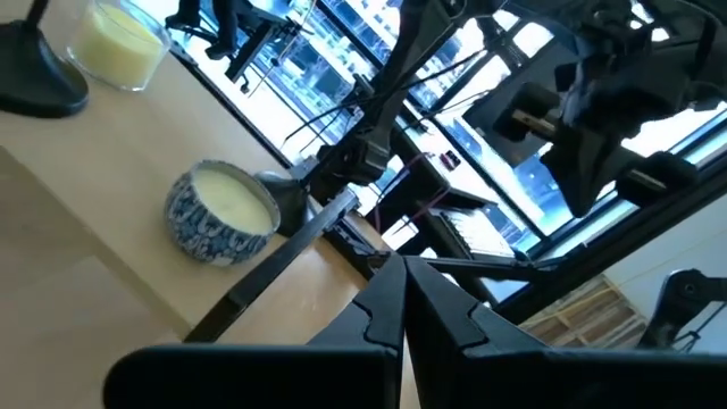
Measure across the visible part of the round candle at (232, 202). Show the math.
Actual span ≈ 5.3 cm
Edges: (195, 173), (269, 231)
Span in pixels = √((269 - 195)² + (231 - 173)²) = 94 px
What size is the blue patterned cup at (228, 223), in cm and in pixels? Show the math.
Actual span ≈ 5.8 cm
Edges: (181, 176), (257, 252)
Span in pixels = √((257 - 181)² + (252 - 176)²) = 107 px
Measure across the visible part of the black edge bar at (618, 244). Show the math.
Actual span ≈ 4.1 cm
Edges: (610, 231), (626, 256)
Span in pixels = √((626 - 610)² + (256 - 231)²) = 30 px
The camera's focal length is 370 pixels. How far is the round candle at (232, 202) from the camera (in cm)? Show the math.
Distance from the camera = focal length · actual span / span in pixels = 370 · 5.3 / 94 = 20.9 cm
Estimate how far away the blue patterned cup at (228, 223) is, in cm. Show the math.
Distance from the camera = focal length · actual span / span in pixels = 370 · 5.8 / 107 = 20.1 cm
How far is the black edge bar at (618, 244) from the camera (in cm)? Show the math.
Distance from the camera = focal length · actual span / span in pixels = 370 · 4.1 / 30 = 50.6 cm
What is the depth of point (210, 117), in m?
0.329
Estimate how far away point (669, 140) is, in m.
2.903
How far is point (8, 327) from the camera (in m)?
0.248
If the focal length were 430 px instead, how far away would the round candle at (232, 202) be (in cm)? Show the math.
Distance from the camera = focal length · actual span / span in pixels = 430 · 5.3 / 94 = 24.2 cm
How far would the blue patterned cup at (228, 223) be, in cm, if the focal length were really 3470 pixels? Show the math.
Distance from the camera = focal length · actual span / span in pixels = 3470 · 5.8 / 107 = 188.1 cm
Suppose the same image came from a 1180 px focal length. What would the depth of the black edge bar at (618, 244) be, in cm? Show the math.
Distance from the camera = focal length · actual span / span in pixels = 1180 · 4.1 / 30 = 161.3 cm
